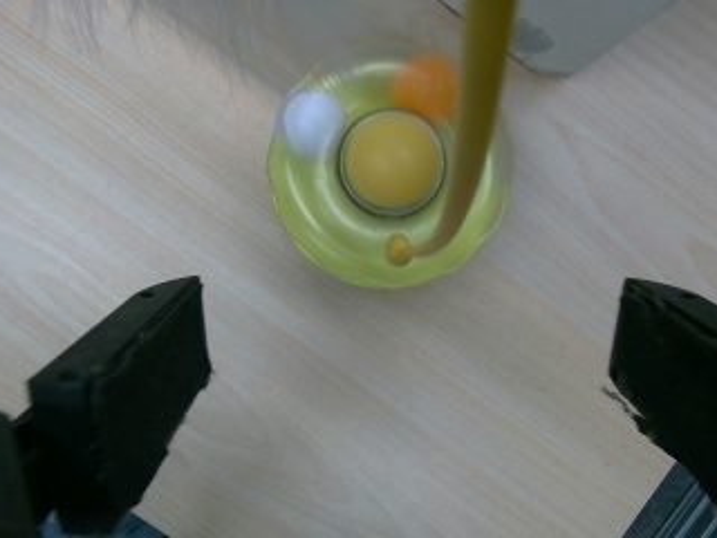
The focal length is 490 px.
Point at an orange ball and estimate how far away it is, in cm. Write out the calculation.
Position in the image: (424, 88)
Edge pixels: (425, 54), (425, 119)
Size in pixels = 119 - 54 = 65 px
Physical size ≈ 2.3 cm
Depth = focal length · physical size / size in pixels = 490 · 2.3 / 65 = 17.3 cm
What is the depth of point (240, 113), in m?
0.22
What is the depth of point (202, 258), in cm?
21.8
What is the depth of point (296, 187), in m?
0.17
